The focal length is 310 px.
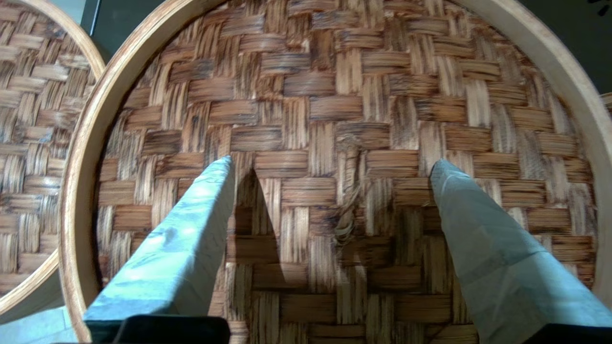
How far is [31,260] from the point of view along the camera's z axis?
0.207m

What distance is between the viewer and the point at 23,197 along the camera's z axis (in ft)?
0.698

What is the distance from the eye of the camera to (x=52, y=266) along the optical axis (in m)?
0.203

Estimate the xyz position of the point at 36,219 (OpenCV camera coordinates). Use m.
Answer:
(-0.187, 0.032, 0.210)

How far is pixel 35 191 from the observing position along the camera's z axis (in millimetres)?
213

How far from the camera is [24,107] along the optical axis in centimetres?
21.9

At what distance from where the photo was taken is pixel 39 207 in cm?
21.2

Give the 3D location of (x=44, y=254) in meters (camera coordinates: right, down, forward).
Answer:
(-0.178, 0.056, 0.207)

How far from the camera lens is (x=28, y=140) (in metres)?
0.217

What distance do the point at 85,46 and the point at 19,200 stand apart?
118 mm

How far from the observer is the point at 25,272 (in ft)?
0.676

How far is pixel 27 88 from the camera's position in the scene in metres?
0.221

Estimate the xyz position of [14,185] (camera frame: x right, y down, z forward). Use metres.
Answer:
(-0.205, 0.009, 0.214)
